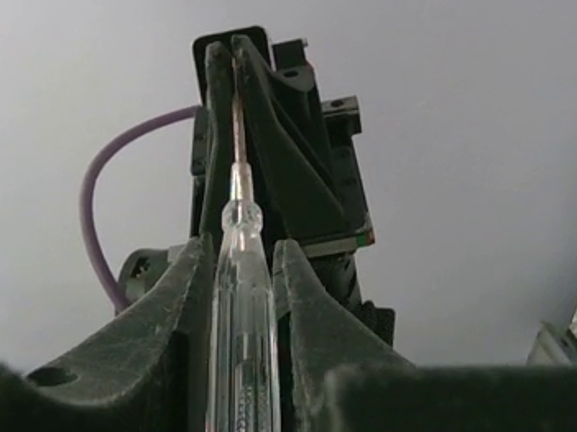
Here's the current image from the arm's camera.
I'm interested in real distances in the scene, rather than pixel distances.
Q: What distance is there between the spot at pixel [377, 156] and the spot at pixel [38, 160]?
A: 37.6 cm
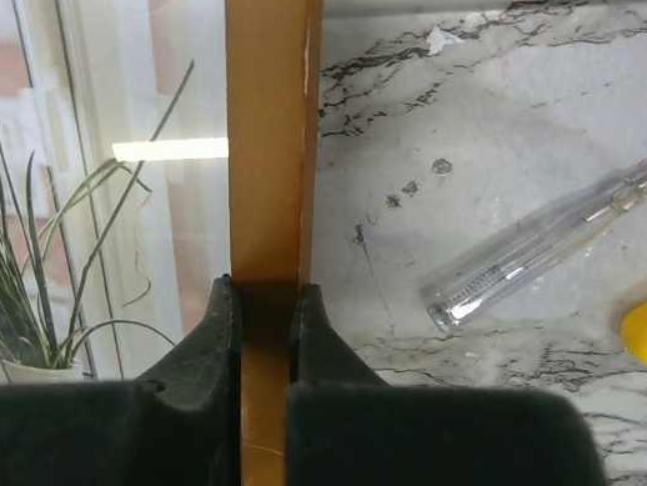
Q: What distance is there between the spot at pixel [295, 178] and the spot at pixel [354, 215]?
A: 5.2 cm
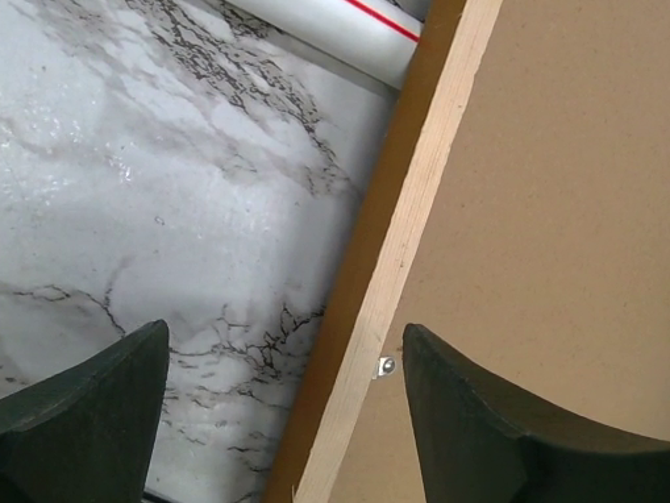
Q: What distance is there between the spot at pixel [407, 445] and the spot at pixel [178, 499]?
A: 9.9 cm
